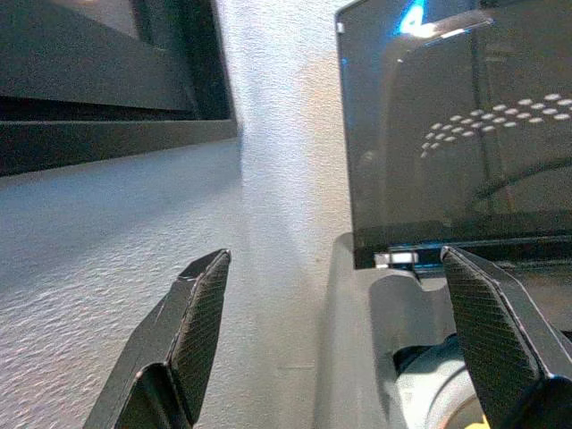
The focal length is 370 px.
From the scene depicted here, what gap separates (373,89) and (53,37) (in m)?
0.295

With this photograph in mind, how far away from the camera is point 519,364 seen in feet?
0.236

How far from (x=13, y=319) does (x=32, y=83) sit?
0.145 metres

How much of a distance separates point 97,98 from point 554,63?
426mm

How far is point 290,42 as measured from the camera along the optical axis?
54.6cm

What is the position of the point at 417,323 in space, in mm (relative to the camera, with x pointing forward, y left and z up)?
(400, -142, -121)

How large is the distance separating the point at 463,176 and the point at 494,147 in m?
0.043

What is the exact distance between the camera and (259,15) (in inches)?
21.51

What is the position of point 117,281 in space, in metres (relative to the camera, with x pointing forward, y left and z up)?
(0.266, 0.126, -0.050)

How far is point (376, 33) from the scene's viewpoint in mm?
388

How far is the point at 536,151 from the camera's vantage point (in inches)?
14.94

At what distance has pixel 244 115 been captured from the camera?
0.588 meters

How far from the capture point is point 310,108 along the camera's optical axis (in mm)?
576

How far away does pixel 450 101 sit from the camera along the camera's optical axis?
1.265 ft

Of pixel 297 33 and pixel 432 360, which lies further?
pixel 297 33

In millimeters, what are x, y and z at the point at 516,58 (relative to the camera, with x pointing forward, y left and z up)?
(365, -229, 156)

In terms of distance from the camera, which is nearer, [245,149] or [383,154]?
[383,154]

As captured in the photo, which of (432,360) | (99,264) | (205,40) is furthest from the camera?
(205,40)

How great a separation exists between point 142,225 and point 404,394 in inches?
13.40

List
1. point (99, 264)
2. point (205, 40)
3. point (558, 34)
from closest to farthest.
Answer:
1. point (99, 264)
2. point (558, 34)
3. point (205, 40)

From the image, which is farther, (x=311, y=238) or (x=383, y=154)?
(x=311, y=238)

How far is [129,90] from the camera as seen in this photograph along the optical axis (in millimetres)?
347

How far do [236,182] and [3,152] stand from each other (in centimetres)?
39.2
